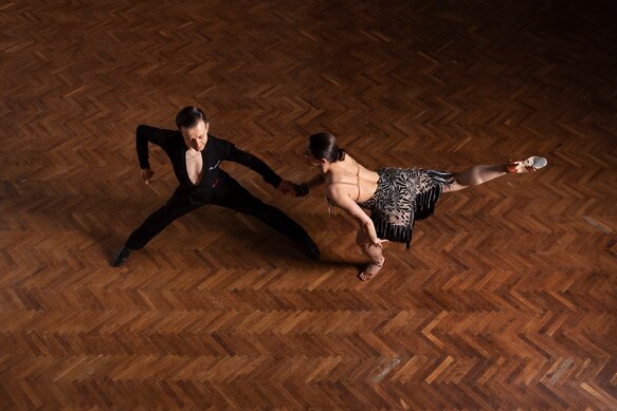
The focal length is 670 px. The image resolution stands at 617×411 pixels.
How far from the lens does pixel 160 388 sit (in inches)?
148

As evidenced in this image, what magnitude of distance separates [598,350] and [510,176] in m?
1.43

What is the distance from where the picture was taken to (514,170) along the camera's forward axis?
3.39 metres

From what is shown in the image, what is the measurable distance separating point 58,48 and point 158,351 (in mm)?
3301

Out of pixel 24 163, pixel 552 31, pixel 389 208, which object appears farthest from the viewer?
pixel 552 31

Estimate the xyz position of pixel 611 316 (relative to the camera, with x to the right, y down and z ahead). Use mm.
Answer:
(1824, 669, 4023)

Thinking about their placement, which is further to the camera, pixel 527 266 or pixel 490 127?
pixel 490 127

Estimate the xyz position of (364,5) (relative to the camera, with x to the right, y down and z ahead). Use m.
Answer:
(0.54, -1.93, 6.45)

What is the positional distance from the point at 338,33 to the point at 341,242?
2469 mm

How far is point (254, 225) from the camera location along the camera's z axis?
4.55m

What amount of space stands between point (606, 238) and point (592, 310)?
1.98 ft

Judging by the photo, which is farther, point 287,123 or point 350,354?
point 287,123

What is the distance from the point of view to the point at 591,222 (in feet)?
14.8

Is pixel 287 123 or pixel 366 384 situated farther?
pixel 287 123

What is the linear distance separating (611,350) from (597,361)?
0.41 ft

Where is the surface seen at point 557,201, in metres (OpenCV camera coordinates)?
(1.73, -0.03, 4.65)

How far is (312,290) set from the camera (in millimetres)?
4203

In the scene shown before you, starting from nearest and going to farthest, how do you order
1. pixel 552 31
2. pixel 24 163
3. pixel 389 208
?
pixel 389 208, pixel 24 163, pixel 552 31

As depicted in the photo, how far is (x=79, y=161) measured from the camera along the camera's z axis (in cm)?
495

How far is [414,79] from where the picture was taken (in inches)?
222

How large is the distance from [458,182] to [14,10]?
4.80 meters

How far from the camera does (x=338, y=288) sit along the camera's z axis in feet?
13.8

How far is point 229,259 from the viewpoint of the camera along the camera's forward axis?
436 cm
